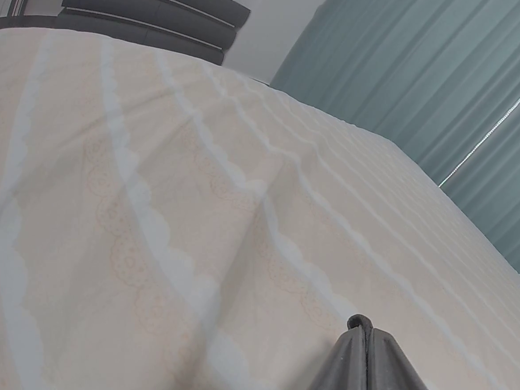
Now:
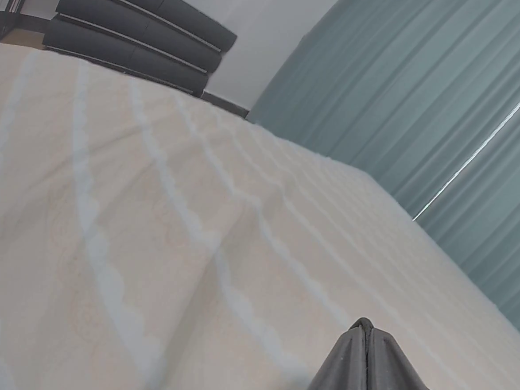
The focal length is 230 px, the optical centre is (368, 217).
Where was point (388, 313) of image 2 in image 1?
[427, 269]
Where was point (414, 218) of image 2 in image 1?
[439, 185]
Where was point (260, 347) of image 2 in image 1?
[312, 290]
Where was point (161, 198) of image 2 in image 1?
[202, 150]
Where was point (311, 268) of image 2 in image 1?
[352, 221]
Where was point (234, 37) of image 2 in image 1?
[248, 11]
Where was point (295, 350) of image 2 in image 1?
[345, 295]
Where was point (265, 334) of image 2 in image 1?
[316, 278]
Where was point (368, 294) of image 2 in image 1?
[406, 249]
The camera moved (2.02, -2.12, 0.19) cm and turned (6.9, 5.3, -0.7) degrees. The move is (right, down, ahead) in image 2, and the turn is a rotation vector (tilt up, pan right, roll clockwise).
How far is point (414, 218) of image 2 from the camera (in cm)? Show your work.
Match in image 1: (439, 185)
Lens distortion: small
Without the rotation = (439, 185) rotated by (-6.9, -5.3, 0.7) degrees = (416, 214)
Shift in y = 214 - 218 = -4 px, too small to triangulate
Depth ≈ 140.0 cm
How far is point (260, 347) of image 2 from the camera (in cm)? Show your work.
Match in image 1: (312, 290)
Lens distortion: too large to triangulate
Depth ≈ 12.5 cm
